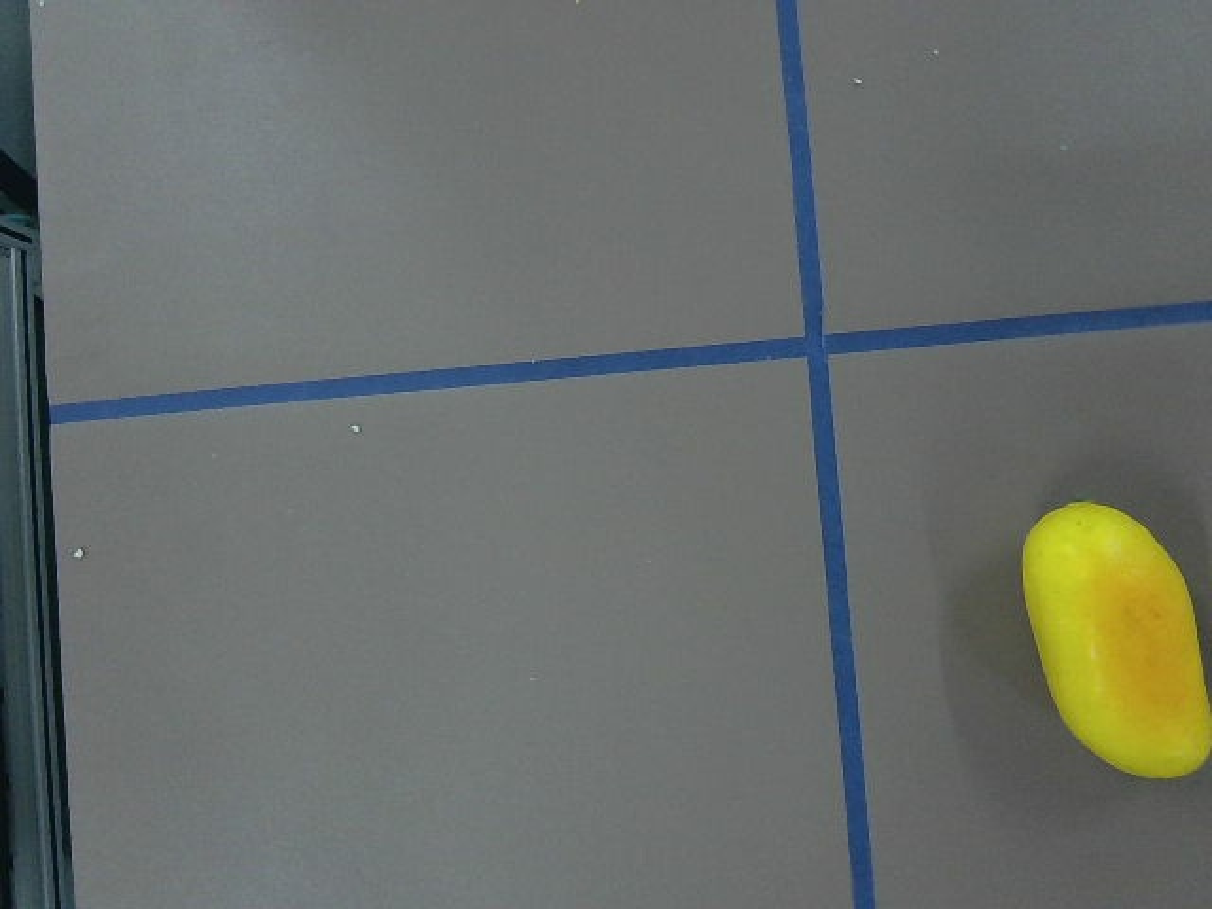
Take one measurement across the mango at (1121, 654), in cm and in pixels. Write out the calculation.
True span ≈ 11.5 cm
Endpoints: (1084, 501), (1151, 778)
Span in the image = sqrt((1151 - 1084)^2 + (778 - 501)^2) = 285 px
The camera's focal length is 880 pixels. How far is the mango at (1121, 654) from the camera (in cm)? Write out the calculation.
Distance = focal length * true span / span in the image = 880 * 11.5 / 285 = 35.5 cm
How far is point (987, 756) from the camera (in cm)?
40.9
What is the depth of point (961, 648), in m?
0.412
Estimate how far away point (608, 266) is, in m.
0.431
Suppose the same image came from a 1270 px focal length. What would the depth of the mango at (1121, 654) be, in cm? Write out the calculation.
Distance = focal length * true span / span in the image = 1270 * 11.5 / 285 = 51.2 cm
